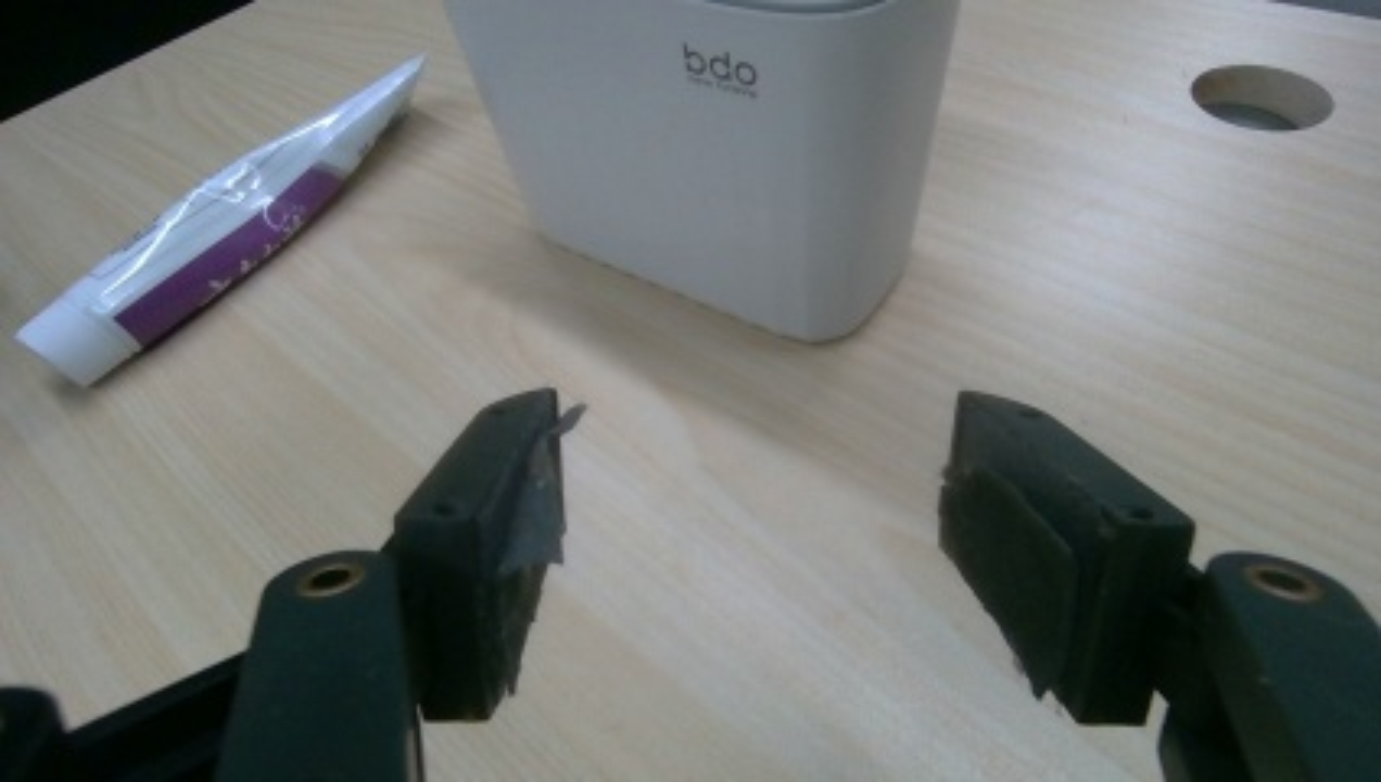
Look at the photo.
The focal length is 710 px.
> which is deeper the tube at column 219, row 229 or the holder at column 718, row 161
The tube is farther.
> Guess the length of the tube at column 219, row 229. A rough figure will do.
It's about 19 cm long.
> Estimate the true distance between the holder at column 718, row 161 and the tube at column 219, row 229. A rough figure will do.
The distance is about 21 cm.
